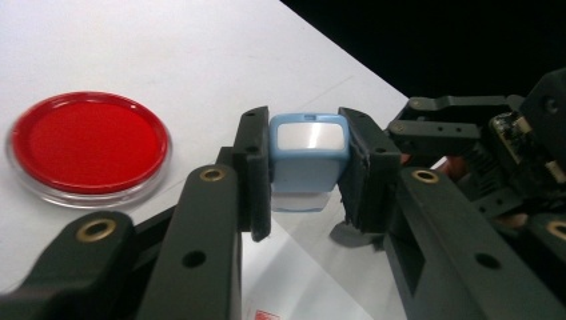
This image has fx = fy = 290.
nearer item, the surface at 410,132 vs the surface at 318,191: The surface at 318,191
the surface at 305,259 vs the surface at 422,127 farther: The surface at 305,259
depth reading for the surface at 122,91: 21.1 centimeters
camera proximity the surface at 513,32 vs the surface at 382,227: The surface at 382,227
